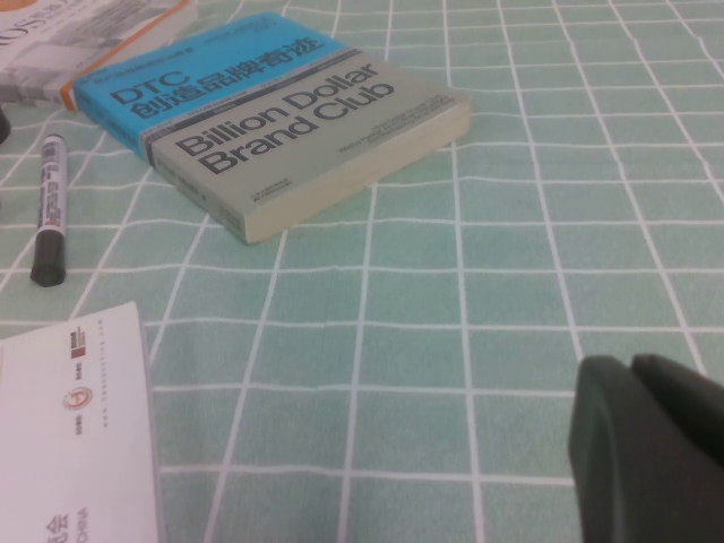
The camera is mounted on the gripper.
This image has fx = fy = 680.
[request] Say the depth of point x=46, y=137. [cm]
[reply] 45.8 cm
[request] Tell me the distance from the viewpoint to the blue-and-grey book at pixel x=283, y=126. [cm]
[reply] 41.9 cm
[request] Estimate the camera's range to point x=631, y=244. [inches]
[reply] 13.5 in
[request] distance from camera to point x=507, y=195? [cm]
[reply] 38.5 cm
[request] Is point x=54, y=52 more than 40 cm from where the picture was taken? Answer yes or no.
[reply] Yes
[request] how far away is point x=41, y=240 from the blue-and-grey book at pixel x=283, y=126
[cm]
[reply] 15.3 cm
